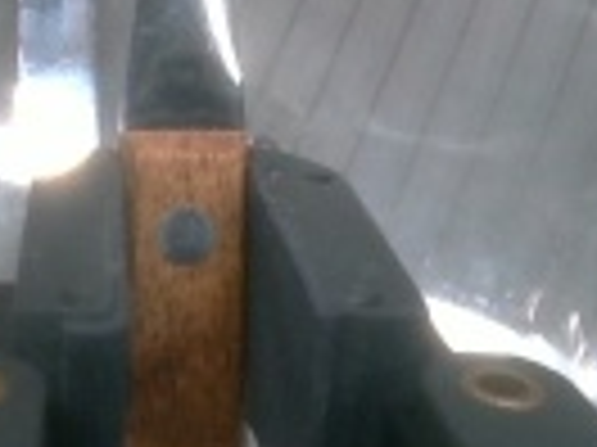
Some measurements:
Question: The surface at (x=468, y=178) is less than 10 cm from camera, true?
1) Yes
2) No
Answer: 2

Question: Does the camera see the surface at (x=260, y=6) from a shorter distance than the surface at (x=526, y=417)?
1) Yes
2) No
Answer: 2

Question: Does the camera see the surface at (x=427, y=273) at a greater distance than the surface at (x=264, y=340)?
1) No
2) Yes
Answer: 2

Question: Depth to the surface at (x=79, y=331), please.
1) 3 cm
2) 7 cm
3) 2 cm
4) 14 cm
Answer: 2

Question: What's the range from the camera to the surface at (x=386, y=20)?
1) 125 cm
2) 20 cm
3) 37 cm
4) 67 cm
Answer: 2

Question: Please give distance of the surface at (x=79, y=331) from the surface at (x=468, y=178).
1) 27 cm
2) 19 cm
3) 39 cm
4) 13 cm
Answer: 4

